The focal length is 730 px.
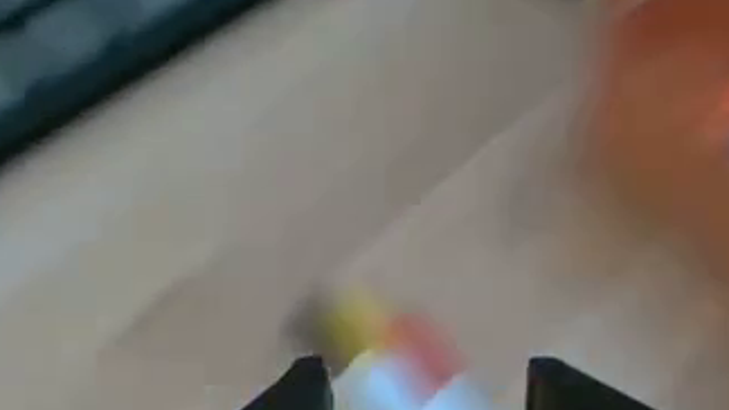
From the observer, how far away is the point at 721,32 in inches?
16.00

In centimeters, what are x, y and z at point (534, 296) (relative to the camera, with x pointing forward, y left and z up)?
(32.7, -7.6, -4.1)

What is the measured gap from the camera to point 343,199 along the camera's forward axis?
1.161 ft

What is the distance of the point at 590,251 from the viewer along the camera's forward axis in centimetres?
33.9

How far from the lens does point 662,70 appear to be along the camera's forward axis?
39.3 centimetres

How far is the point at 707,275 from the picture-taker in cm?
33.2

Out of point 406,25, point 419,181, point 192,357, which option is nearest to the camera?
point 192,357

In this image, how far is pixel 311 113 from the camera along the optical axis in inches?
15.10

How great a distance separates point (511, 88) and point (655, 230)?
0.346ft

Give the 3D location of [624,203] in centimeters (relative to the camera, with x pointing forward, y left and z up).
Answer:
(35.3, -12.5, 0.0)

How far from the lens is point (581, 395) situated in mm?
89

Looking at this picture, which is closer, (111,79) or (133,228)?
(133,228)

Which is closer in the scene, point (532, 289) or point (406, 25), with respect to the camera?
point (532, 289)

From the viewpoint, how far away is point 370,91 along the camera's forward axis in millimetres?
391

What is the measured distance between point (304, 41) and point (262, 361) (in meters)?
0.188

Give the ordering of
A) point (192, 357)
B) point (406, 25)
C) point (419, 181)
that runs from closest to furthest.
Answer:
point (192, 357), point (419, 181), point (406, 25)

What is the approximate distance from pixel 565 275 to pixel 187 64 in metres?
0.229

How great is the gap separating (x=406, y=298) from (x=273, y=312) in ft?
0.195

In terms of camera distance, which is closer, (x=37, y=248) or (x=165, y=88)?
(x=37, y=248)

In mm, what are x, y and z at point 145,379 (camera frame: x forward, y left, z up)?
(303, 93, -74)

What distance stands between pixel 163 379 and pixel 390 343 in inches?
3.86

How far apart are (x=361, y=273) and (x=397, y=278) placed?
17 millimetres

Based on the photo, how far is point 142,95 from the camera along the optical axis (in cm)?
39.0
